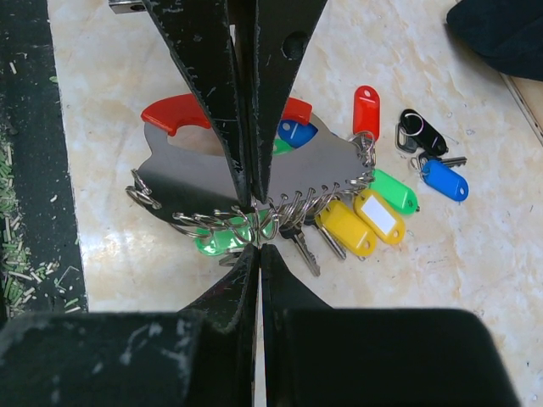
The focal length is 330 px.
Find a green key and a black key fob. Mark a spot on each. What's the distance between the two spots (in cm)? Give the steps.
Green key: pixel (396, 194), depth ~ 24.5 cm
Black key fob: pixel (417, 129), depth ~ 26.3 cm
Gap in the image plane ~ 5.8 cm
Depth gap = 26.3 - 24.5 = 1.8 cm
Straight-line distance = sqrt(gap in the image plane**2 + depth gap**2) = sqrt(5.8**2 + 1.8**2) = 6.1 cm
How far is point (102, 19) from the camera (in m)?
0.20
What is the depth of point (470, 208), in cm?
27.5
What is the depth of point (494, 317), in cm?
26.4
